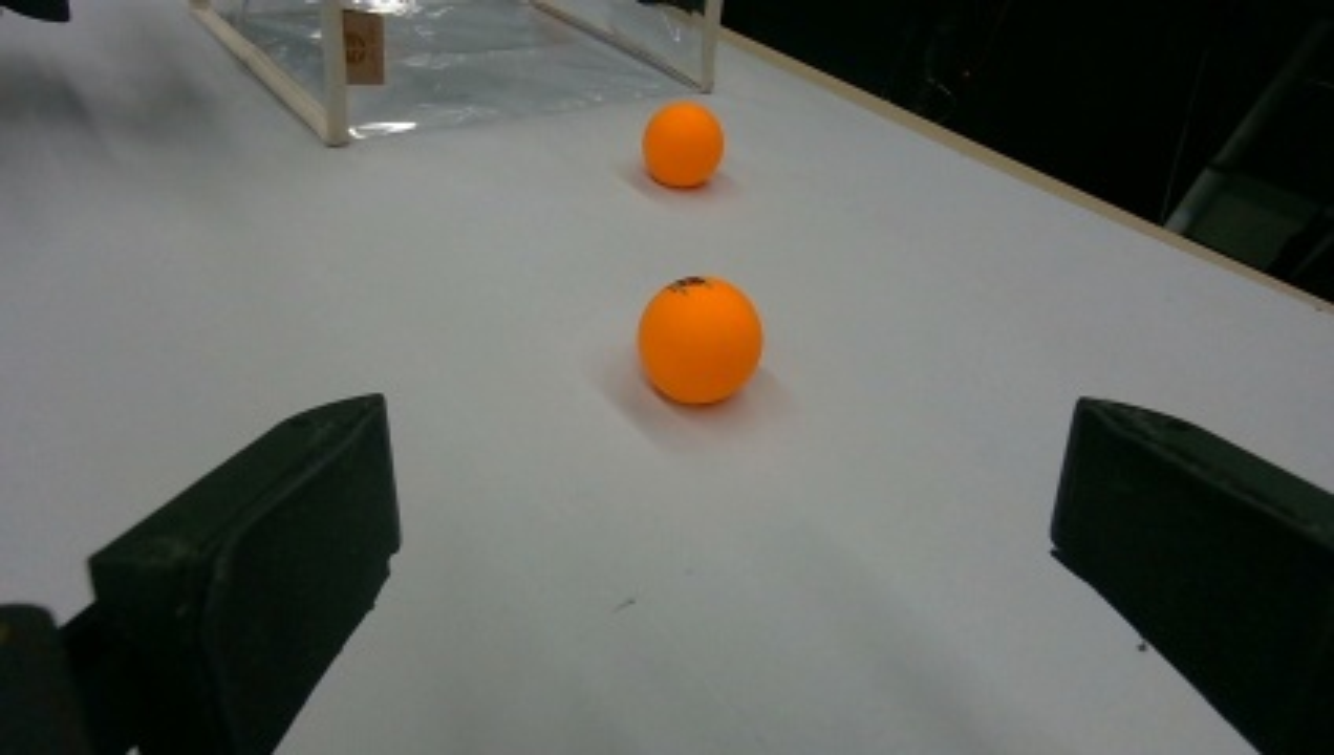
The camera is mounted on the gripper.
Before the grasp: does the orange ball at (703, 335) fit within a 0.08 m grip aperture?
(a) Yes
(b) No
(a) Yes
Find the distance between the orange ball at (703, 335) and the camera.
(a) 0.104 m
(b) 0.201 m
(b) 0.201 m
